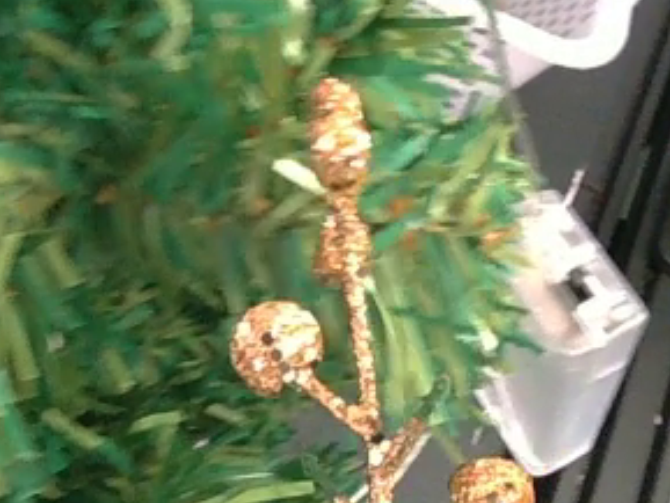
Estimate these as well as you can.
Of the point at (666, 8) and the point at (527, 110), the one in front from the camera's view is the point at (527, 110).
Looking through the camera, the point at (541, 251) is about 16.4 centimetres away.
The range from the camera to the point at (601, 31) is 41.6 centimetres.
